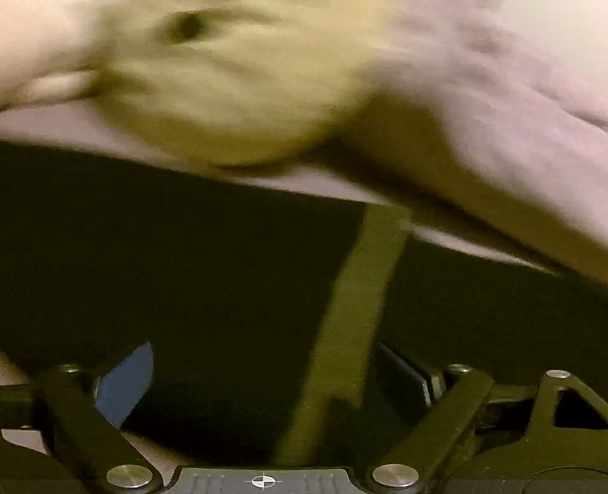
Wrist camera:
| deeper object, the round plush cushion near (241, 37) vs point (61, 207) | the round plush cushion near (241, 37) |
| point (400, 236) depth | 27.8cm |
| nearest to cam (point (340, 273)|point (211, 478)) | point (211, 478) |
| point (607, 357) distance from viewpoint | 25.0cm |
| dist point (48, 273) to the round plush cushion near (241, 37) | 22.2cm |
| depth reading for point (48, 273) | 18.6cm |
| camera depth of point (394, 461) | 6.8cm |
